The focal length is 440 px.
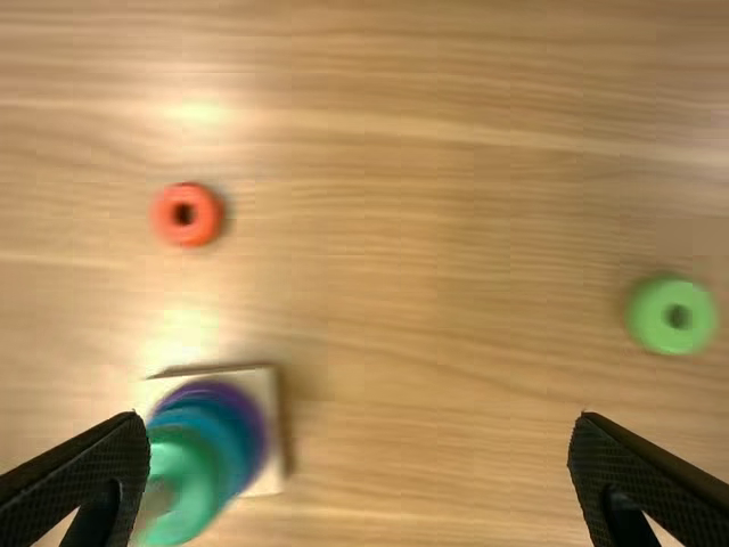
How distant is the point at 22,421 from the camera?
0.308m

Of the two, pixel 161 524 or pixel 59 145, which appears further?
pixel 59 145

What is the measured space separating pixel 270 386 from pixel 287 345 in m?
0.030

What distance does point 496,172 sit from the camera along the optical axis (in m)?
0.306

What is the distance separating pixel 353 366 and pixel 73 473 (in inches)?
9.54

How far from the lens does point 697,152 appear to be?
30.7 centimetres

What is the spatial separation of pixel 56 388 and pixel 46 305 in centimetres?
5.8

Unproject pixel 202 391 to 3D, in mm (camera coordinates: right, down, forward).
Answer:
(-94, 70, 266)

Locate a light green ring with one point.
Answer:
[673, 315]

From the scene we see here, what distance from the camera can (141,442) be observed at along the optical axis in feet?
0.308

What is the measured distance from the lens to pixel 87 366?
0.308 meters

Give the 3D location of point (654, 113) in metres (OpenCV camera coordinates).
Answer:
(0.208, -0.114, 0.306)

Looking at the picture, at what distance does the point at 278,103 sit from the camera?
12.01 inches

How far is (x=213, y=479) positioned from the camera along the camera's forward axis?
0.218 metres

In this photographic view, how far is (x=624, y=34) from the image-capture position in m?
0.305

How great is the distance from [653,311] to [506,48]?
0.204 metres
